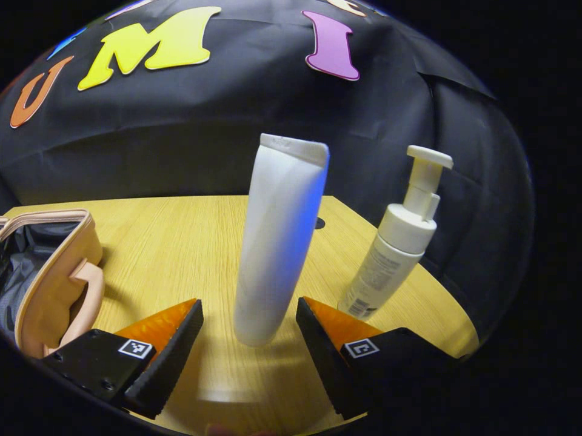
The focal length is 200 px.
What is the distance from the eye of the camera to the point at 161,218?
0.888ft

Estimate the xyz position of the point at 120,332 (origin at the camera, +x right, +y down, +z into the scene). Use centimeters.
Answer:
(-8.8, 7.3, 5.4)

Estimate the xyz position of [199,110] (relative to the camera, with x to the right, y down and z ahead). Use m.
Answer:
(-0.162, -0.237, 0.282)

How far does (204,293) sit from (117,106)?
426 mm

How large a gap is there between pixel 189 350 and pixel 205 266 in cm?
12.7

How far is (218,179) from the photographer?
377 mm

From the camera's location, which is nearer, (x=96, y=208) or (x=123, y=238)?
(x=123, y=238)

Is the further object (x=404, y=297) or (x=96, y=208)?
(x=96, y=208)

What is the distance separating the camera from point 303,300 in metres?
0.136

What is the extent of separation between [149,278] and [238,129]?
33.2 cm

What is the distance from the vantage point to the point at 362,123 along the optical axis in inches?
16.45

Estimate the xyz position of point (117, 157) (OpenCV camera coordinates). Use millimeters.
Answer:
(-347, -149, 254)

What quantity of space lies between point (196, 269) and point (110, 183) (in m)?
0.334

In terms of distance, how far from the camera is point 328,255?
0.256 m

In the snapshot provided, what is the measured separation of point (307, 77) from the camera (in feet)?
1.035

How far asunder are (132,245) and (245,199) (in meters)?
0.246

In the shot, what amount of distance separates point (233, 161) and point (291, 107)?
0.606 ft

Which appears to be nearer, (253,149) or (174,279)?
(174,279)

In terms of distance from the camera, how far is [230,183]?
39.1cm

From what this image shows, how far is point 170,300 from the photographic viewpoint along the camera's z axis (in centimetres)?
14.2

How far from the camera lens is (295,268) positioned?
0.089 meters

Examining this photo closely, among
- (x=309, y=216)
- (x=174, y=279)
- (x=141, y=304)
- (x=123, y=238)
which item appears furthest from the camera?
(x=123, y=238)

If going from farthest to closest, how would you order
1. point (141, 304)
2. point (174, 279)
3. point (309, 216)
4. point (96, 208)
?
point (96, 208), point (174, 279), point (141, 304), point (309, 216)
